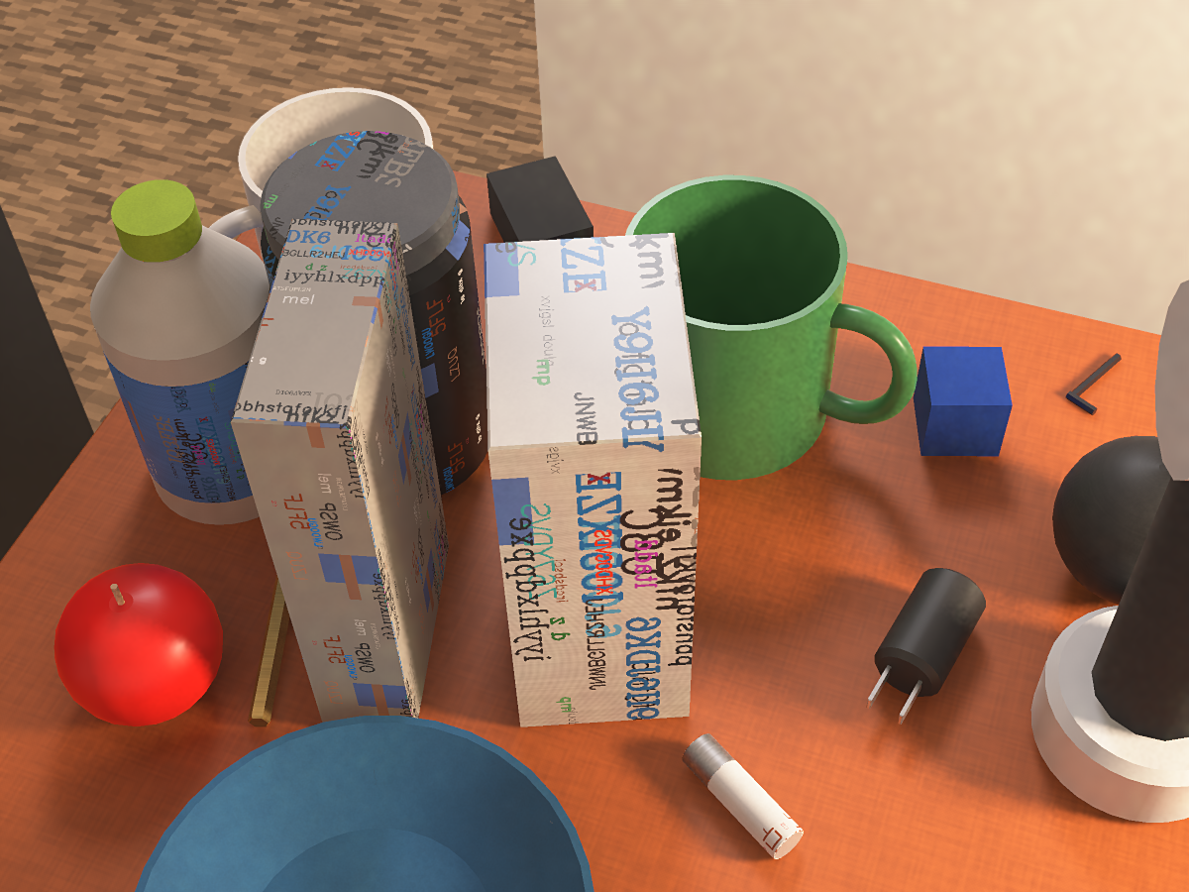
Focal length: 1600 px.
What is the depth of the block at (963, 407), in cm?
68.1
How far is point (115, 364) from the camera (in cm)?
60.8
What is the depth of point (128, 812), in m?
0.588
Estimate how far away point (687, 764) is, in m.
0.588
